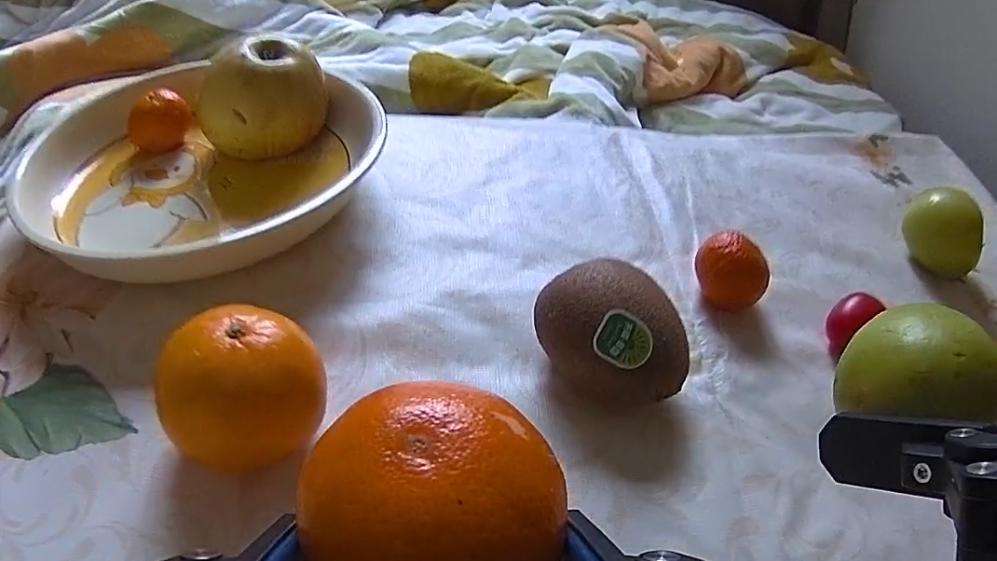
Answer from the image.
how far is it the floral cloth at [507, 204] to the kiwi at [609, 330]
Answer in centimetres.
13.0 cm.
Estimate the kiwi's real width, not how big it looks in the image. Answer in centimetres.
5.0 cm.
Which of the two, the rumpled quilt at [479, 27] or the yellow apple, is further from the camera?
The rumpled quilt.
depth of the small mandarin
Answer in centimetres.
34.6 cm.
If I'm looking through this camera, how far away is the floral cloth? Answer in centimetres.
34.3 cm.
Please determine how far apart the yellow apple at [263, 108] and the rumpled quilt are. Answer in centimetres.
78.5 cm.
